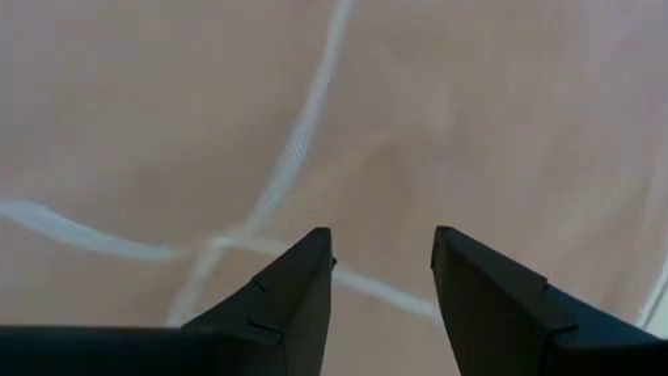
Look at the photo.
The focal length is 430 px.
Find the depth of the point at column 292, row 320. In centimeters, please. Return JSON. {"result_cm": 6.4}
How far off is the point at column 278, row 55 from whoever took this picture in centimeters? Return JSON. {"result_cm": 16.0}
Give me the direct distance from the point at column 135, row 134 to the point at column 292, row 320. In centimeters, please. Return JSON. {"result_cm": 12.2}
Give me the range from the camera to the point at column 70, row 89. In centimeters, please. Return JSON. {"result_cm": 15.2}
